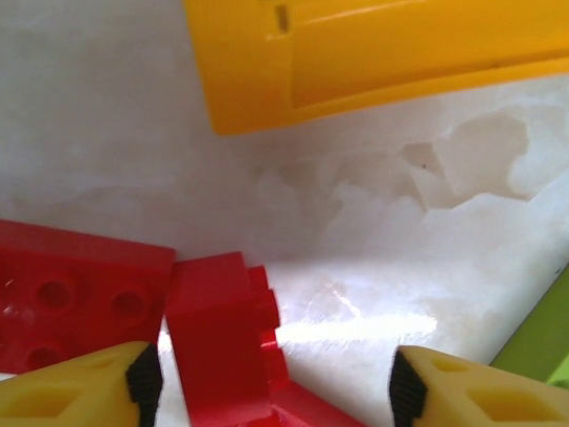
**Which one is deeper in the image, the small red brick at (221, 341) or pixel (537, 135)?**
pixel (537, 135)

**What's the depth to the table at (70, 116)? Use centimeters.**
~10.1 cm

**Say which is nearer to the lens: pixel (83, 209) or pixel (507, 76).**
pixel (507, 76)

**Report the depth value at the wide red brick at (43, 306). Use centimeters.**
~8.9 cm

**At what distance from the camera does pixel (5, 284) appear? Use centimeters.**
~8.8 cm

**camera to pixel (267, 273) distance pls
Use centimeters.**
~12.0 cm

**What distance separates pixel (130, 208) from the camera? Use centimeters.**
~10.9 cm

